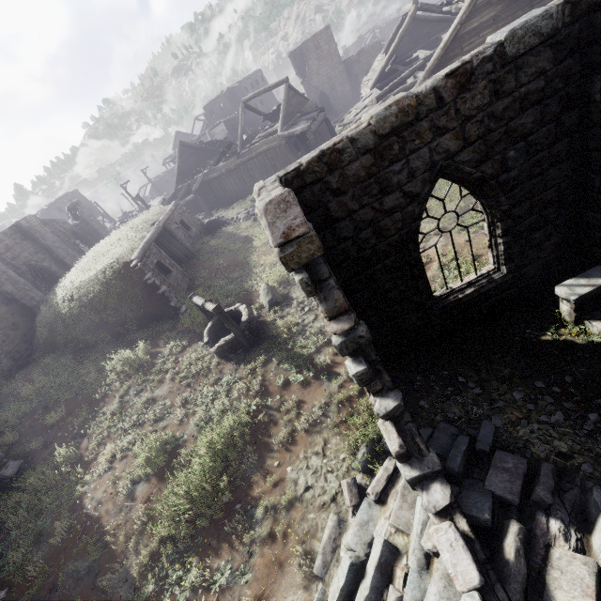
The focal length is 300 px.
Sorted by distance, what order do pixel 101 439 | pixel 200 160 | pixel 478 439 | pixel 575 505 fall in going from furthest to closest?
pixel 200 160 → pixel 101 439 → pixel 478 439 → pixel 575 505

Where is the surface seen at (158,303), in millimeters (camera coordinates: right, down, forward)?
(-6132, 142, 12953)

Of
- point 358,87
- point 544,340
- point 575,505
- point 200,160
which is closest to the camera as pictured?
point 575,505

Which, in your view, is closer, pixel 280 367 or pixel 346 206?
pixel 346 206

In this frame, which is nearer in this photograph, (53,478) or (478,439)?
(478,439)

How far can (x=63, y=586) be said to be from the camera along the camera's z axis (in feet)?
20.1

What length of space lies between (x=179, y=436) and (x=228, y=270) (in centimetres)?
895

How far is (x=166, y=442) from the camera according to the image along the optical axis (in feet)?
26.5

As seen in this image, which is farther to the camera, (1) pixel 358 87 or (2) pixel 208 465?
(1) pixel 358 87

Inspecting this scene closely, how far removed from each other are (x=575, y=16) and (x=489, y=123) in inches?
63.3

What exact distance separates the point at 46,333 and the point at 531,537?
17576mm

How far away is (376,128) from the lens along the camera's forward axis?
4766mm

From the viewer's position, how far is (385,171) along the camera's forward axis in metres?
5.18

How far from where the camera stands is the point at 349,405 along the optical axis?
289 inches

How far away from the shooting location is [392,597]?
12.9ft

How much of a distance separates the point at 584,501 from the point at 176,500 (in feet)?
23.6

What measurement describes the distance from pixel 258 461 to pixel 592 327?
770 cm

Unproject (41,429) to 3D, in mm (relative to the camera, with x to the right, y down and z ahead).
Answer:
(-8892, 4438, 10328)

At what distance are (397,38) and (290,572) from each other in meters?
28.7

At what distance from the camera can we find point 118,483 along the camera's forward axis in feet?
24.5

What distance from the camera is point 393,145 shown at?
4969 millimetres

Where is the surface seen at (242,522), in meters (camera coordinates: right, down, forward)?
(-1.18, 4.55, 6.16)

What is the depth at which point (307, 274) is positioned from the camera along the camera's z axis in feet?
13.2
